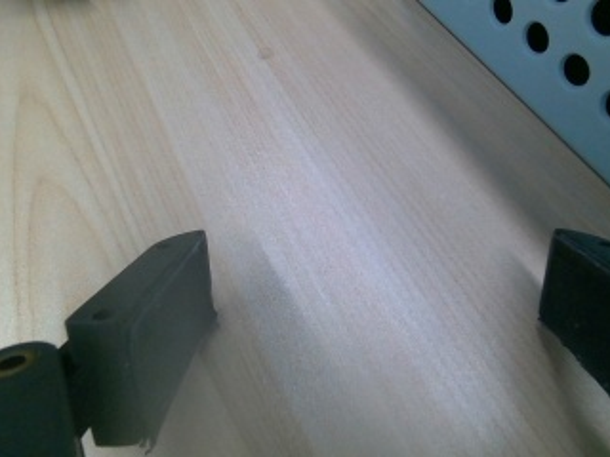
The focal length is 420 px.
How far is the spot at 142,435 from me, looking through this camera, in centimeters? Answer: 6.7 cm
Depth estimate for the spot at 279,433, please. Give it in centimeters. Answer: 8.9 cm
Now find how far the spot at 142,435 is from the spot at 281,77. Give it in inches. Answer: 4.5 in
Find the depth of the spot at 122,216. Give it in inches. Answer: 4.7 in
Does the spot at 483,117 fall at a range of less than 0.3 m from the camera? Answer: yes
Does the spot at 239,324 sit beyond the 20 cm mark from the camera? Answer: no
